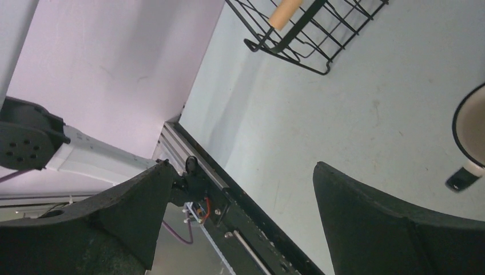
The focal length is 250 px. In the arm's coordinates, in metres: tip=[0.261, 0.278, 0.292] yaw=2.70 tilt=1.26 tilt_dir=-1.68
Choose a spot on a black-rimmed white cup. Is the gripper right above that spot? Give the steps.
Black-rimmed white cup: pixel (469, 118)
Where the gripper would land: (386, 181)
Offset right in the picture ≈ 0.100 m
Offset up in the picture ≈ 0.048 m
Picture right, in the arm's axes = (cos(yaw), sin(yaw)) = (cos(2.70), sin(2.70)) = (-0.904, 0.427)
Picture up, in the arm's axes = (-sin(yaw), cos(yaw)) = (-0.427, -0.904)
Move = offset right × picture right + offset up × picture up = 0.100 × (-0.904, 0.427) + 0.048 × (-0.427, -0.904) = (-0.111, -0.001) m
Goal = tip + move = (0.261, 0.278) + (-0.111, -0.001) = (0.150, 0.277) m
Distance to move = √((-0.111)² + (-0.001)²) = 0.111 m
Lined up (within 0.02 m)? 0.111 ≥ 0.02, so no
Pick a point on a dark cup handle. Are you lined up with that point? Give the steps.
Dark cup handle: pixel (464, 179)
Where the gripper would land: (386, 181)
Offset right in the picture ≈ 0.087 m
Offset up in the picture ≈ -0.004 m
Picture right, in the arm's axes = (cos(yaw), sin(yaw)) = (cos(2.70), sin(2.70)) = (-0.904, 0.427)
Picture up, in the arm's axes = (-sin(yaw), cos(yaw)) = (-0.427, -0.904)
Move = offset right × picture right + offset up × picture up = 0.087 × (-0.904, 0.427) + (-0.004) × (-0.427, -0.904) = (-0.077, 0.041) m
Goal = tip + move = (0.261, 0.278) + (-0.077, 0.041) = (0.184, 0.319) m
Distance to move = √((-0.077)² + 0.041²) = 0.087 m
Lined up (within 0.02 m)? 0.087 ≥ 0.02, so no
